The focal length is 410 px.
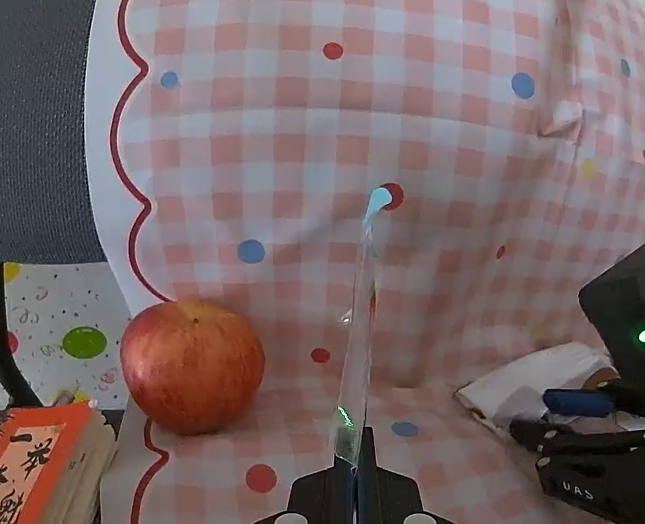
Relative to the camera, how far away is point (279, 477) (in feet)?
0.595

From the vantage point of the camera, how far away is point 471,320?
0.270m

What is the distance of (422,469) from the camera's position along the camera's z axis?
0.186 meters

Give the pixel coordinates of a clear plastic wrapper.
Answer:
(358, 353)

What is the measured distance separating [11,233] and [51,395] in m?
0.298

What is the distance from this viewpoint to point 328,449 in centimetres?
19.9

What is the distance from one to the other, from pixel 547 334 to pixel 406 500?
27.4 centimetres

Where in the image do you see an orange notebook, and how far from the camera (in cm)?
[21,485], 12.7 cm

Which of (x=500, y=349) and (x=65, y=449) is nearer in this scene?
(x=65, y=449)

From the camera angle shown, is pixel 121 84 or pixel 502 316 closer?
pixel 121 84

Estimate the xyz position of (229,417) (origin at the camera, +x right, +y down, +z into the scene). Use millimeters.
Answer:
(-51, 81, 203)

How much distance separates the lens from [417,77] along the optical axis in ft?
0.623

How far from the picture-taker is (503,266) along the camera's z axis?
256 mm

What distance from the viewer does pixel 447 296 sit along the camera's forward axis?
9.67 inches

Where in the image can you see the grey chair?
(1,106)

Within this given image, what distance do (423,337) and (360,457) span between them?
170 millimetres

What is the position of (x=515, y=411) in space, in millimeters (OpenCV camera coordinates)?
(126, 94, 233)

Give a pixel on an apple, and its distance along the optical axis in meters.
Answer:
(192, 365), 0.190 meters

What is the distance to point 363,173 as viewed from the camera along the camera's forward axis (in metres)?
0.205

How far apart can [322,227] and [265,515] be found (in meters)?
0.146
